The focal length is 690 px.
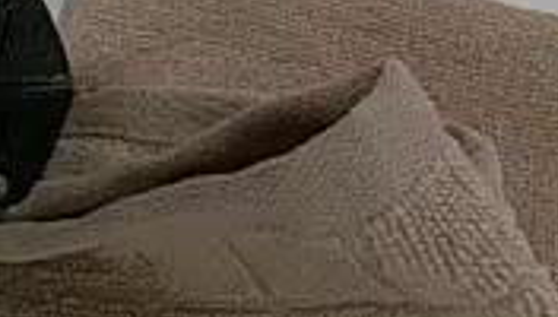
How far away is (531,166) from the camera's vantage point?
0.784 feet

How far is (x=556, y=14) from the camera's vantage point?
0.283 metres

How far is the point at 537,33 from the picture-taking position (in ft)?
0.887

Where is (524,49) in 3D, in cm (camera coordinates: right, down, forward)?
(9.6, -4.3, 26.4)

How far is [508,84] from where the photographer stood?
25.5 cm

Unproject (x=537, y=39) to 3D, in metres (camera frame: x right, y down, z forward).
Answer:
(0.103, -0.047, 0.268)

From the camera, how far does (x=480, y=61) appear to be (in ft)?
0.846

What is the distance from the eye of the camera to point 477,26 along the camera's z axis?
265mm

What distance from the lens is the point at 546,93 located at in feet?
0.840

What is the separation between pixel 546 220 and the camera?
229 mm

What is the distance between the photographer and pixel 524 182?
236mm
